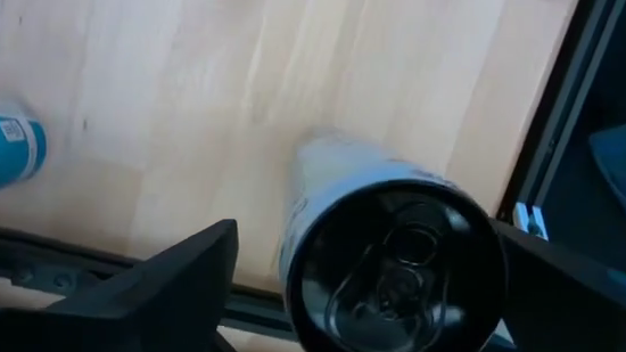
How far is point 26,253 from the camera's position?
0.708ft

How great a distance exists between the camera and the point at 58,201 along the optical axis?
0.231 meters

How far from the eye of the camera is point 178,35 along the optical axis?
0.216m

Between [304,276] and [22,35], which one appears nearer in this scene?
[304,276]

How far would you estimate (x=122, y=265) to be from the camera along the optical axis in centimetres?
23.3

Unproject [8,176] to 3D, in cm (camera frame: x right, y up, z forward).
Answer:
(-15.8, 0.0, 19.2)

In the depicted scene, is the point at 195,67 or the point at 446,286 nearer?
the point at 446,286

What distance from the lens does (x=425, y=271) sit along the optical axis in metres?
0.090

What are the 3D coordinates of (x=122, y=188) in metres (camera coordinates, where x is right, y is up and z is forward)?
(-0.120, -0.008, 0.232)

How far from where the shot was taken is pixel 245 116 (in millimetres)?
229

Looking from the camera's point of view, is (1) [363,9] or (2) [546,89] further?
(2) [546,89]

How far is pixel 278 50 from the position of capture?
22.2cm

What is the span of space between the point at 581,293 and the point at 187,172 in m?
0.212

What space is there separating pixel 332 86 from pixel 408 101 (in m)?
0.050

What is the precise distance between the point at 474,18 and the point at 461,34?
1.2 cm

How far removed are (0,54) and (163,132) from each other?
0.322ft

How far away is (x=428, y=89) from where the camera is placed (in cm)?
23.5

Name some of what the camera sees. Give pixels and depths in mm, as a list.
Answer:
- upright can (389, 252): 90 mm
